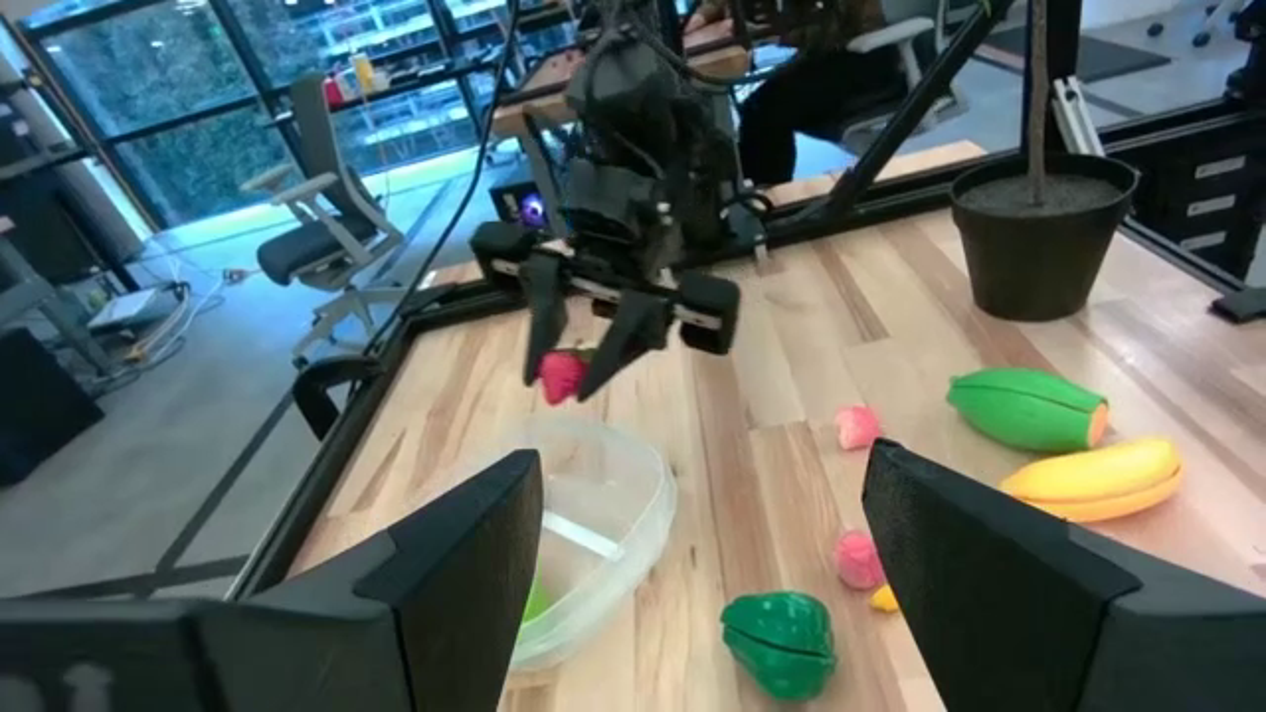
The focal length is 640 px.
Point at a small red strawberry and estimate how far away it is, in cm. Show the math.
Location: (564, 364)
Endpoints: (550, 405), (568, 350)
Size in the image = sqrt((568 - 550)^2 + (405 - 350)^2) = 58 px
Physical size: about 3.6 cm
Depth = focal length * physical size / size in the image = 640 * 3.6 / 58 = 39.7 cm
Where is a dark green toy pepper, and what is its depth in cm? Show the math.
Location: (776, 633)
Endpoints: (732, 652), (830, 641)
Size in the image = sqrt((830 - 732)^2 + (652 - 641)^2) = 99 px
Physical size: about 4.7 cm
Depth = focal length * physical size / size in the image = 640 * 4.7 / 99 = 30.4 cm
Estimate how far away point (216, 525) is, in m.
1.965
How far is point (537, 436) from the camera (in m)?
0.533
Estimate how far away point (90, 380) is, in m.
3.134
